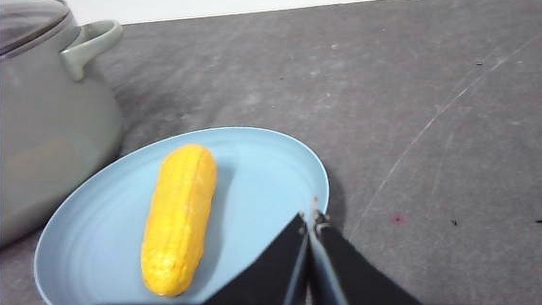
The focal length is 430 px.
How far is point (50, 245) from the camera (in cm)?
29.3
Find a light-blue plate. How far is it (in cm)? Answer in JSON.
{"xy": [271, 176], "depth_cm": 35.2}
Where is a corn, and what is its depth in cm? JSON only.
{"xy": [178, 217], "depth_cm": 27.3}
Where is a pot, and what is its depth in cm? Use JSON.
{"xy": [59, 120], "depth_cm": 32.1}
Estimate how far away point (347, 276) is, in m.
0.090
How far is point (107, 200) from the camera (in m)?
0.342
